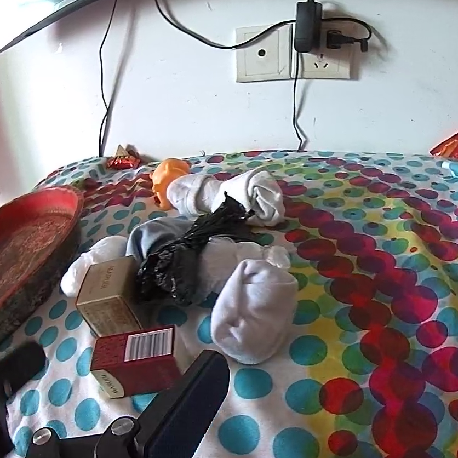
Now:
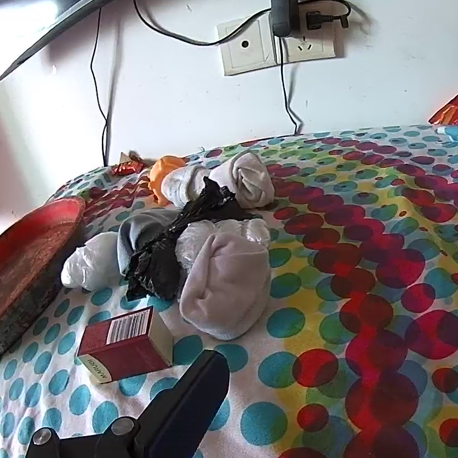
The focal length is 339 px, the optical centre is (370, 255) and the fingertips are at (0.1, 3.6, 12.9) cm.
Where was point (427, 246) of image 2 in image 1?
[438, 285]
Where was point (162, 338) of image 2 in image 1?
[182, 357]
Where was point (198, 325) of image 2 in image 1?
[228, 350]
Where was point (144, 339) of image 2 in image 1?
[168, 360]
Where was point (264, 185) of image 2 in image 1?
[278, 205]
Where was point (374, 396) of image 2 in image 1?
[398, 424]
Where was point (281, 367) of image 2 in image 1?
[308, 394]
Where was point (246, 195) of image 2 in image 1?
[258, 214]
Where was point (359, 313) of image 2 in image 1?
[378, 345]
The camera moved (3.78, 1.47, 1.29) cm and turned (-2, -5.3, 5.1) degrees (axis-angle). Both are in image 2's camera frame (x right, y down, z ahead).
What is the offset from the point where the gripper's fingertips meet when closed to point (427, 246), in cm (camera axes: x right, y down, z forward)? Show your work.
Match in image 1: (438, 285)
Lens distortion: small
Corrected for the turn = (438, 285) rotated by (2, 5.3, -5.1) degrees = (473, 266)
Disparity in x = 473 - 427 = 46 px
Pixels from centre = 473 - 370 = 103 px
Depth = (focal length · move right - pixels from centre · move ahead) / disparity = (339 · 3.78 - 103 · 1.29) / 46 = (1281.42 - 132.87) / 46 = 1148.55 / 46 = 25.0 cm
Right of the camera = (x - centre x) · depth / focal length = (427 - 370) · 25.0 / 339 = 4.2 cm
Down from the camera = (y - centre y) · depth / focal length = (246 - 255) · 25.0 / 339 = -0.7 cm
Offset = (right, down, depth) - fingertips = (4.2, -0.7, 25.0) - (0.1, 3.6, 12.9) = (4.1, -4.3, 12.1) cm
Between the fingers? no
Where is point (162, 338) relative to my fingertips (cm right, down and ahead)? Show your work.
Match in image 1: (182, 357)
Lens distortion: too large to triangulate
Estimated depth ≈ 17.8 cm
Right of the camera ≈ -13.0 cm
Down from the camera ≈ 5.2 cm
Offset = (right, down, depth) - fingertips = (-13.0, 5.2, 17.8) - (0.1, 3.6, 12.9) = (-13.1, 1.6, 4.9) cm
Between the fingers? no
